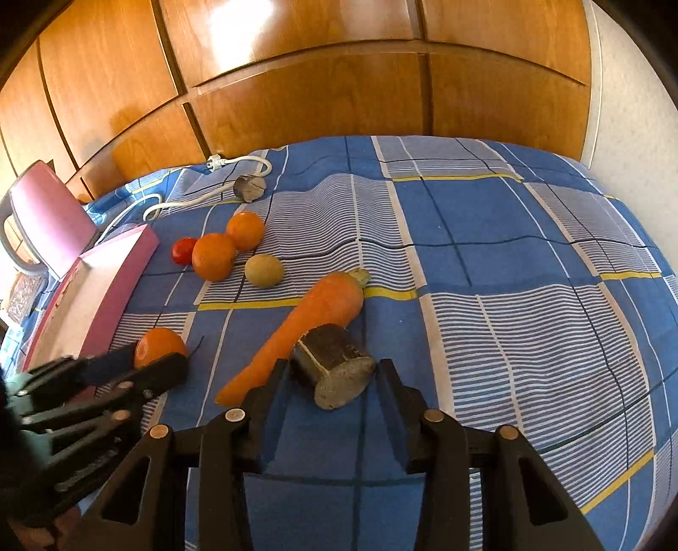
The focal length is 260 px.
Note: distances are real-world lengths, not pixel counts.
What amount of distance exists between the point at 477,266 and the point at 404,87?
1.071ft

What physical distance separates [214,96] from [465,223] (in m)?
0.421

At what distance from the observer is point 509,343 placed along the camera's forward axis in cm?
12.3

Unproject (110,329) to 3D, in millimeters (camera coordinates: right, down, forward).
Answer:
(-208, 32, 175)

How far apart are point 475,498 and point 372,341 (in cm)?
10.1

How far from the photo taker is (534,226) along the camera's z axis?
0.588 feet

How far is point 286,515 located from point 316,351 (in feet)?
0.267

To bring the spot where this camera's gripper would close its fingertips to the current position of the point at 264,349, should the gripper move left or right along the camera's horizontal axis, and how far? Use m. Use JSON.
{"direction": "left", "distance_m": 0.037}

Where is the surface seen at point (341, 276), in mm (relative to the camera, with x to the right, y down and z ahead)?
(4, -10, 146)

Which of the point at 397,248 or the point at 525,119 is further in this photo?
the point at 525,119

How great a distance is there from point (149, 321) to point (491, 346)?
25.6 cm

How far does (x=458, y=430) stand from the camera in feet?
0.215

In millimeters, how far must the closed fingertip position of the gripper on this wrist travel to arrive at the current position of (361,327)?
30

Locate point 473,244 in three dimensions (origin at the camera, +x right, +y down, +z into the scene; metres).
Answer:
(0.109, -0.040, 0.179)

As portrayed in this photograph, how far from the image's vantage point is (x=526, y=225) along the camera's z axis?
0.593 ft

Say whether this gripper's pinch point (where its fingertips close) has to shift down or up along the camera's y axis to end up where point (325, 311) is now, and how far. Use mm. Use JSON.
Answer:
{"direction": "up", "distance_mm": 28}

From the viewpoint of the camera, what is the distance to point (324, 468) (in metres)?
0.099

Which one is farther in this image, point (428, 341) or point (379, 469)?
point (428, 341)

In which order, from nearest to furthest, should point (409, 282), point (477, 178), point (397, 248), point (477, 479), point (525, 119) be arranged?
point (477, 479), point (409, 282), point (397, 248), point (477, 178), point (525, 119)

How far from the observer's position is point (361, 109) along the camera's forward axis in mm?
331

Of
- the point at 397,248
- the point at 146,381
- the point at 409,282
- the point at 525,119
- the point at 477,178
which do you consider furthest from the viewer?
the point at 525,119

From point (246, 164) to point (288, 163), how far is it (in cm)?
6.8

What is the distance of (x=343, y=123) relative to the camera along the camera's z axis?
1.154 ft

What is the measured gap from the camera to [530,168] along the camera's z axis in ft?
0.813

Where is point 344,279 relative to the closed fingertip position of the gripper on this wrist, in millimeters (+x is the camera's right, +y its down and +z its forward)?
(5, -45, 15)

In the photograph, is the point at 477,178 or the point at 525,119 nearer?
the point at 477,178

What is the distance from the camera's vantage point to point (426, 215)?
0.209 meters
